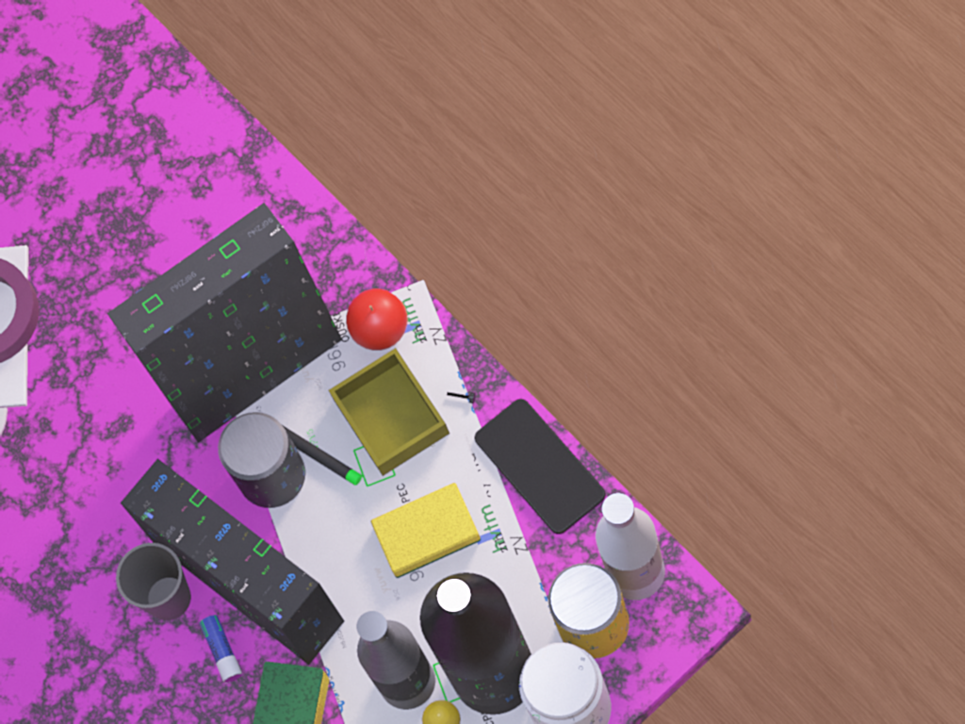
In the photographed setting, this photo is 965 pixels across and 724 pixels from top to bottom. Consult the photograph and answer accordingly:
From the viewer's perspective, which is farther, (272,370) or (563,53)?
(563,53)

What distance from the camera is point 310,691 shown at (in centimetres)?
302.2

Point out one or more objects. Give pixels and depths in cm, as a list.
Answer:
- bottle (394,661): 289.6 cm
- battery (220,649): 307.0 cm

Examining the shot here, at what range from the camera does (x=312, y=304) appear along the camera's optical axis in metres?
3.067

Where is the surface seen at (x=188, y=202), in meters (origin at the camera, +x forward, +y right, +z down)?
(3.270, -0.326, -0.177)

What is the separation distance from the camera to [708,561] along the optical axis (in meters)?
3.973

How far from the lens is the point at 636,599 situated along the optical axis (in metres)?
3.050

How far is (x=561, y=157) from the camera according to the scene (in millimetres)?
4198

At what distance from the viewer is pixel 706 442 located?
402.9 centimetres

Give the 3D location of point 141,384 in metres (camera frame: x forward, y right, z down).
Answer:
(3.204, -0.371, 0.024)

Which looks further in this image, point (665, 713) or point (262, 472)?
point (665, 713)

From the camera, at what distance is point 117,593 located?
10.259 feet

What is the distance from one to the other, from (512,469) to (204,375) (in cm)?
34.1

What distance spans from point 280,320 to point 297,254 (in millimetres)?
124

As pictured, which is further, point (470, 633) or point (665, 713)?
point (665, 713)

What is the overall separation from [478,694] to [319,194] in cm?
62.7

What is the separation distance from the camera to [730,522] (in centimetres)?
398.7

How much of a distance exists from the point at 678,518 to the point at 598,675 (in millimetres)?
1098
